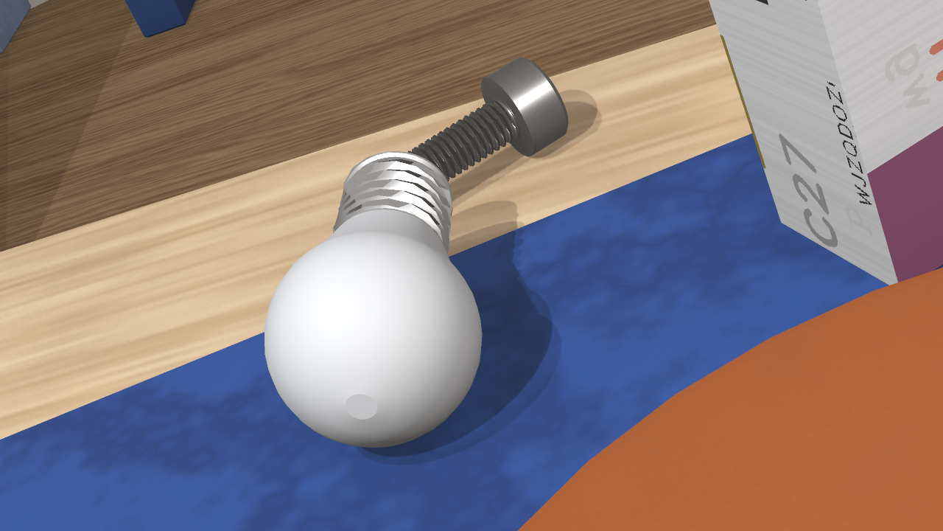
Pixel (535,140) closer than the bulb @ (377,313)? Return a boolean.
false
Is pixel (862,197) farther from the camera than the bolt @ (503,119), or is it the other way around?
The bolt @ (503,119) is the more distant one.
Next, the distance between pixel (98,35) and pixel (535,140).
I'd say 87.9 inches.
